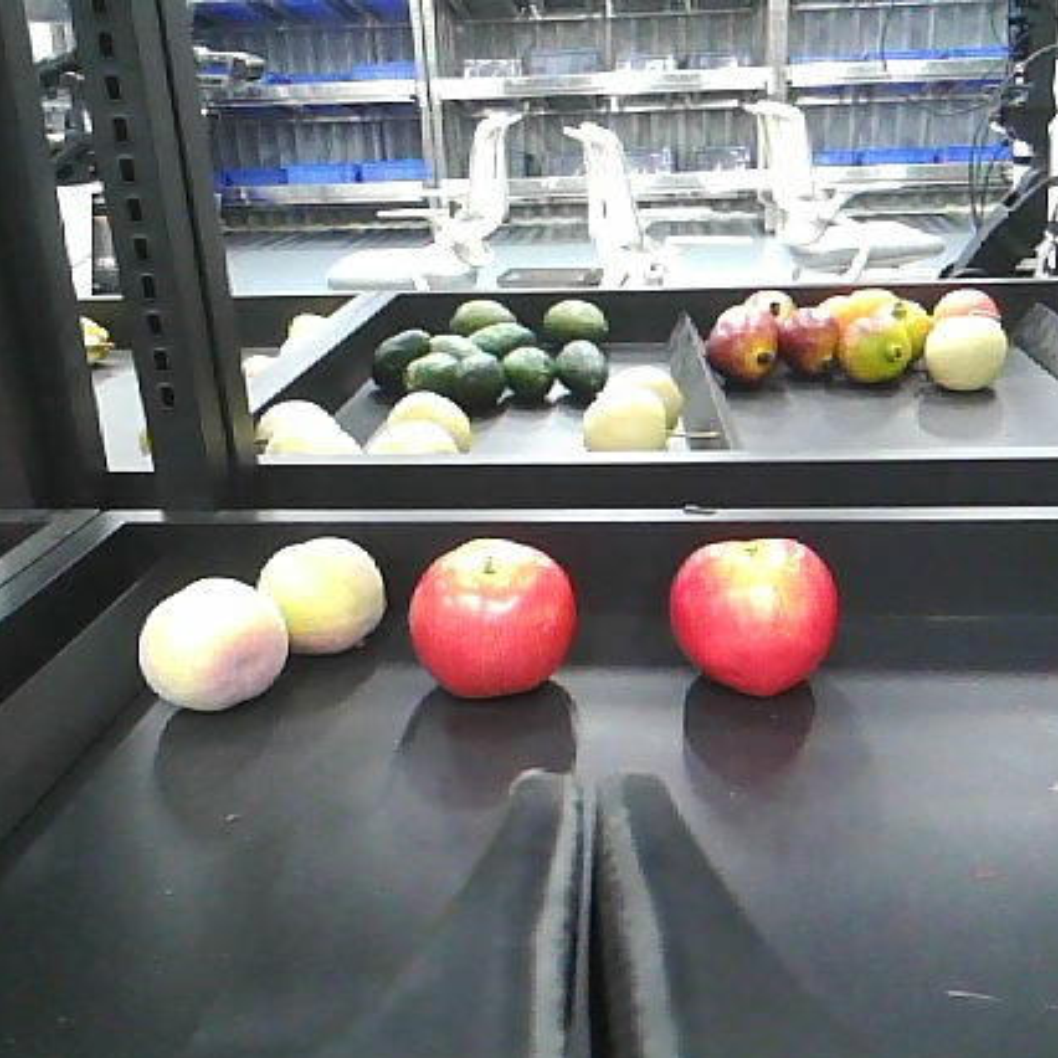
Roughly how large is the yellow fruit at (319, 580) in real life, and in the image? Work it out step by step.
Actual span ≈ 7.3 cm
Edge pixels: (301, 544), (352, 646)
Span in pixels = √((352 − 301)² + (646 − 544)²) = 114 px
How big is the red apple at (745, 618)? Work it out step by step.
Actual span ≈ 9.6 cm
Edge pixels: (671, 618), (838, 618)
Span in pixels = 838 − 671 = 167 px
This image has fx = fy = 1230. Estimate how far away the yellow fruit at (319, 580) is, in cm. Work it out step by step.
Depth = focal length × actual span ÷ span in pixels = 1230 × 7.3 ÷ 114 = 78.8 cm
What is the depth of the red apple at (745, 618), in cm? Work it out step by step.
Depth = focal length × actual span ÷ span in pixels = 1230 × 9.6 ÷ 167 = 70.7 cm
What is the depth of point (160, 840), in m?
0.611
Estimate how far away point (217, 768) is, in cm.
67.1
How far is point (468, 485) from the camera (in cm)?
92.8
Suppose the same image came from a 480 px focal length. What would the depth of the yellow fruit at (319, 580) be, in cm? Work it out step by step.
Depth = focal length × actual span ÷ span in pixels = 480 × 7.3 ÷ 114 = 30.7 cm
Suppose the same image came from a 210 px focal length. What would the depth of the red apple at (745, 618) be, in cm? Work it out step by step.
Depth = focal length × actual span ÷ span in pixels = 210 × 9.6 ÷ 167 = 12.1 cm
